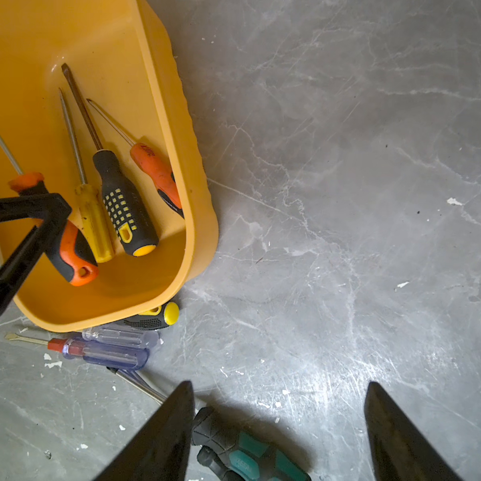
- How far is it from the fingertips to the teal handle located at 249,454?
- 164 mm
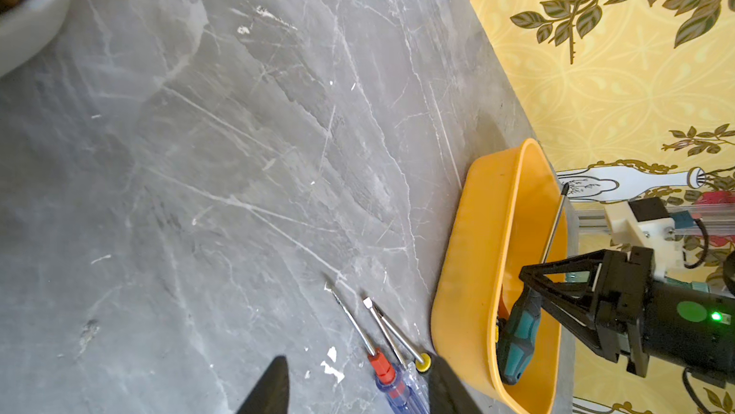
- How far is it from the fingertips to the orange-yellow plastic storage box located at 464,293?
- 206 mm
